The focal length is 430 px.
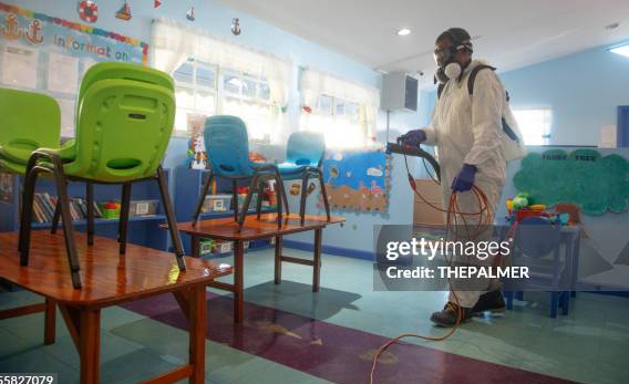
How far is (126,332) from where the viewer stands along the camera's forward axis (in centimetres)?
218

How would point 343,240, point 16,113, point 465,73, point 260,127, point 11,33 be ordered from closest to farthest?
point 16,113, point 465,73, point 11,33, point 343,240, point 260,127

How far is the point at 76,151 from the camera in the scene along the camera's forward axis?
1270 millimetres

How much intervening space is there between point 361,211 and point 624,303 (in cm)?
221

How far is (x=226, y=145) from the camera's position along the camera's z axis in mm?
2410

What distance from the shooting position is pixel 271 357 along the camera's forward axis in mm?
1945

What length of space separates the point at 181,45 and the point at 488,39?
440 centimetres

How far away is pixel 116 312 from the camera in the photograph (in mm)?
2473

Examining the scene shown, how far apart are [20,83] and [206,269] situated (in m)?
2.59

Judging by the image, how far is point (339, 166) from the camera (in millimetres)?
4433

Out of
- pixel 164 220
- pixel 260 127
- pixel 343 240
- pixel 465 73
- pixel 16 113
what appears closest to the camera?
pixel 16 113

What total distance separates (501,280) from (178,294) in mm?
2193

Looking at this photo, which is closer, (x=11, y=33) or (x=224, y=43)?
(x=11, y=33)

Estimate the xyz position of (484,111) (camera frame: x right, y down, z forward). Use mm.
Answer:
(923, -439, 2352)

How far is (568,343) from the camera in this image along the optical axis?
229cm

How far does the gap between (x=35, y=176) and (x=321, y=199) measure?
3.31 m

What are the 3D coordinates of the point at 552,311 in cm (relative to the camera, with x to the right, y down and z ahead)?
(150, 75, 274)

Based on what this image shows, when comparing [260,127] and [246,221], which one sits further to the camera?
[260,127]

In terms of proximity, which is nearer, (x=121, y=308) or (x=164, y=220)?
(x=121, y=308)

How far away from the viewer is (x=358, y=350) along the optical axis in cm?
208

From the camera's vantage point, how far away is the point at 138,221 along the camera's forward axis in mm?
3849

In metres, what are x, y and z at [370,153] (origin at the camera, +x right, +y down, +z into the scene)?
(0.55, -0.38, 4.27)

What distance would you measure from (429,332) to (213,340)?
1.15 meters
